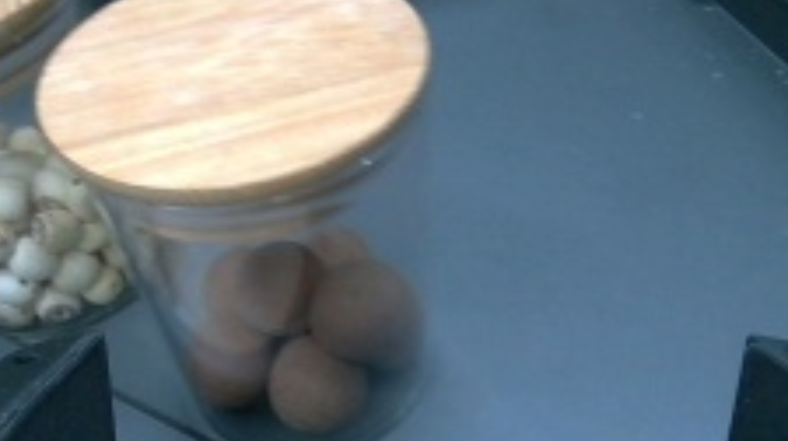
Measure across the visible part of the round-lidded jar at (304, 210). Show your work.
Real size ≈ 5.6 cm
Edge pixels: (110, 210), (422, 210)
Apparent size = 422 - 110 = 312 px
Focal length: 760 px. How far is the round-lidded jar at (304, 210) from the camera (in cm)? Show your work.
Distance from the camera = focal length × real size / apparent size = 760 × 5.6 / 312 = 13.6 cm
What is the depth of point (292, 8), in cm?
13.9
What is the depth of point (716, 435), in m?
0.17
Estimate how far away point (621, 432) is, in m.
0.17
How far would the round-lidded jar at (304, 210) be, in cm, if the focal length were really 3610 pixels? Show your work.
Distance from the camera = focal length × real size / apparent size = 3610 × 5.6 / 312 = 64.8 cm
